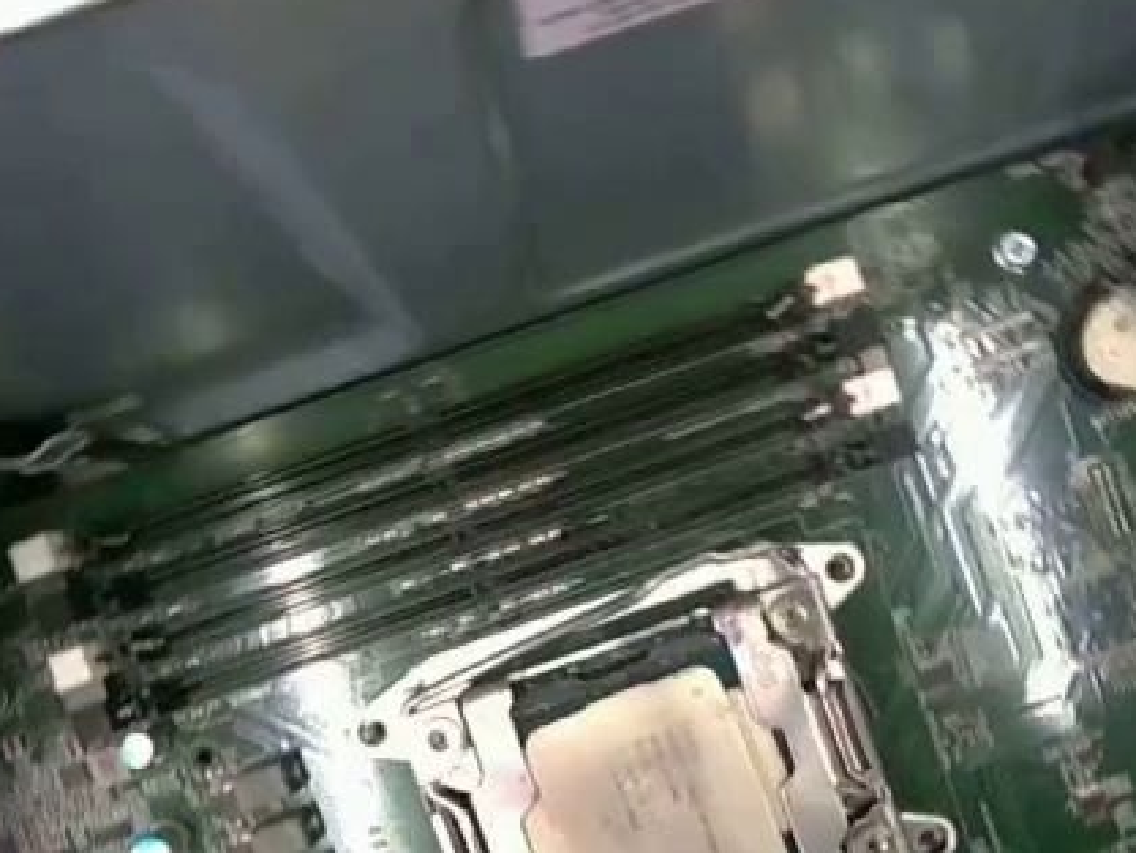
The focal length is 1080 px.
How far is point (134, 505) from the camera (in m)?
0.204
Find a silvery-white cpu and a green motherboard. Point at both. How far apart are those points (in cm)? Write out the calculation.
Silvery-white cpu: at (636, 791), depth ≈ 20.1 cm
Green motherboard: at (1121, 636), depth ≈ 21.2 cm
Offset in the image plane ≈ 10.0 cm
Depth offset = 21.2 - 20.1 = 1.1 cm
Distance = √(offset in the image plane² + depth offset²) = √(10.0² + 1.1²) = 10.1 cm
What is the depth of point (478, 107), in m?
0.111
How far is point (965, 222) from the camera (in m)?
0.209
